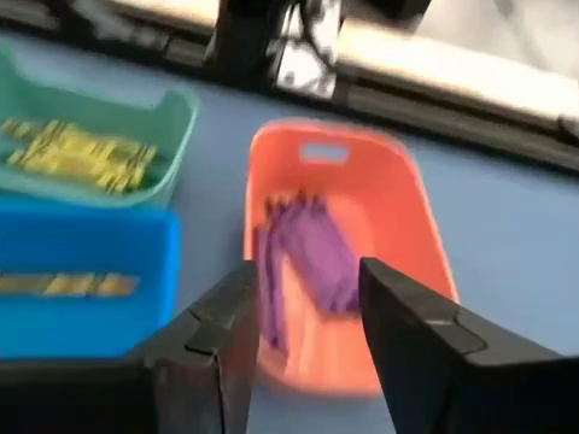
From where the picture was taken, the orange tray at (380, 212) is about 11 in away.
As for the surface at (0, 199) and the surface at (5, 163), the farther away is the surface at (5, 163).
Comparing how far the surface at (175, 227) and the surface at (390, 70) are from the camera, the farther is the surface at (390, 70).
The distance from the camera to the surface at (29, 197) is 7 in.
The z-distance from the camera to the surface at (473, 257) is 12 in.
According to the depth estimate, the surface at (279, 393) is 8 in from the camera.
